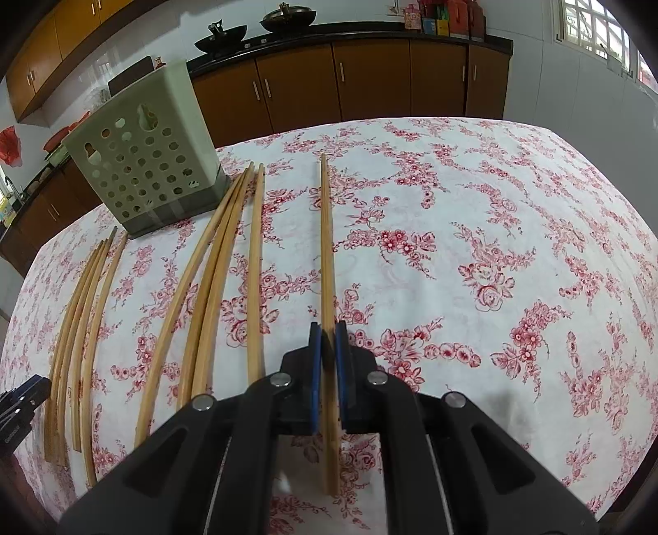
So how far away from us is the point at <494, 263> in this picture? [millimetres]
It's 143 millimetres away.
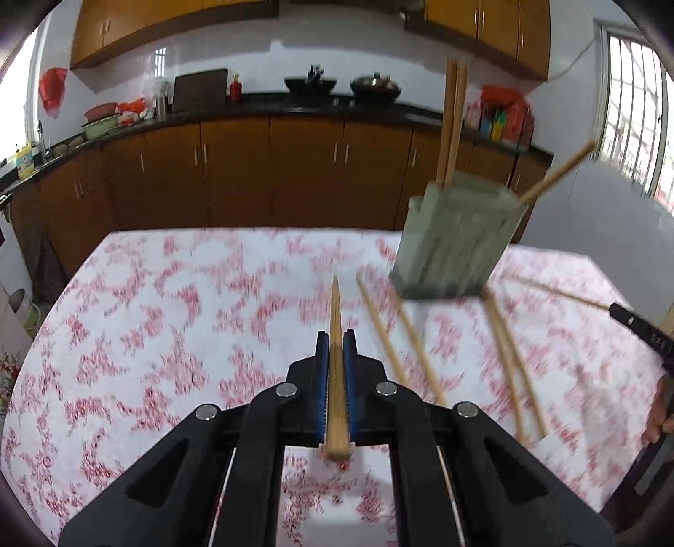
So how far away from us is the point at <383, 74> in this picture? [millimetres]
It's 1409 millimetres away.
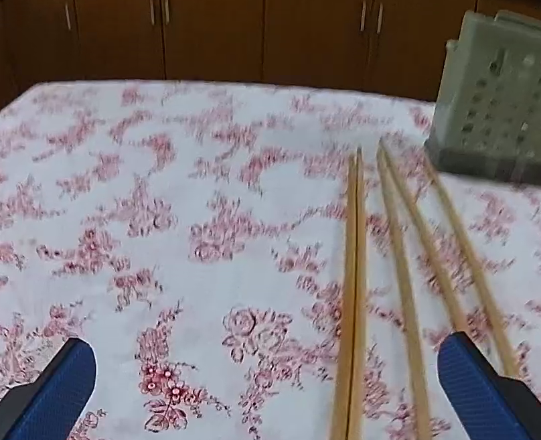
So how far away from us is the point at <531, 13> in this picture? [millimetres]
It's 1159 millimetres away.
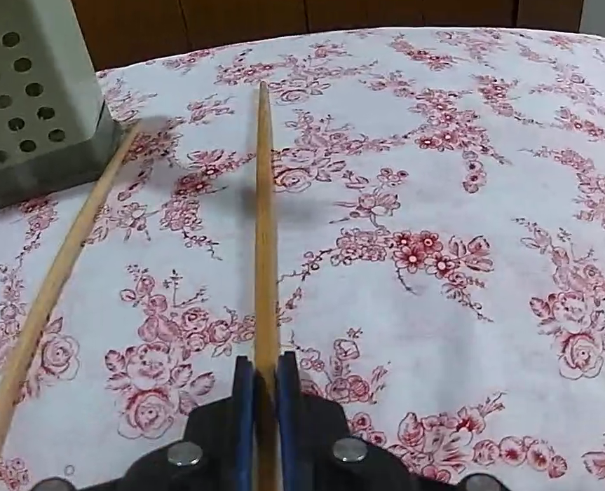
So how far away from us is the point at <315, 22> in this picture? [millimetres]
It's 1265 millimetres away.
